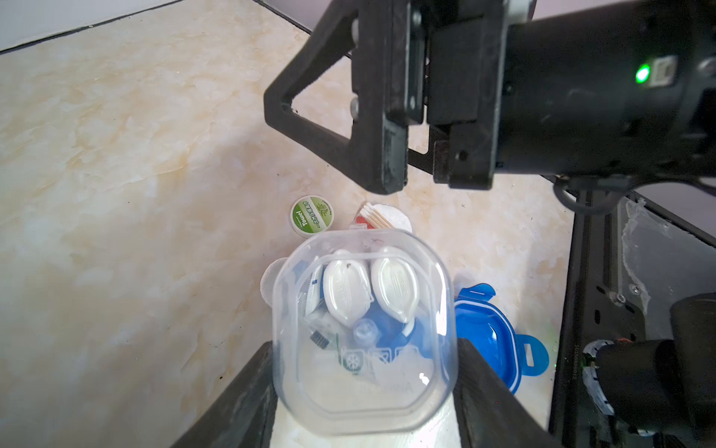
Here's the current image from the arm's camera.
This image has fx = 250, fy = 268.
Can you estimate how far the surface at (116,286) is from the surface at (224,84), in inches? 10.5 inches
Can you estimate how far the surface at (131,390) is from the surface at (156,141), in inches? 9.1 inches
Can you estimate how far the surface at (247,252) is from the surface at (652,268), in inches? 20.5 inches
Estimate the distance between the camera and the surface at (652,268). Measure in inches. 13.4 inches
Depth comparison between the surface at (116,286) and the surface at (131,390): which is farther? The surface at (116,286)
Verify: the surface at (247,252) has smaller depth from the camera than the surface at (156,141). (yes/no) Yes
For this image, determine the depth of the surface at (224,84). Measure in inches. 13.7 inches
From where this photo was taken, how far away is the surface at (622,378), in inches? 8.7 inches
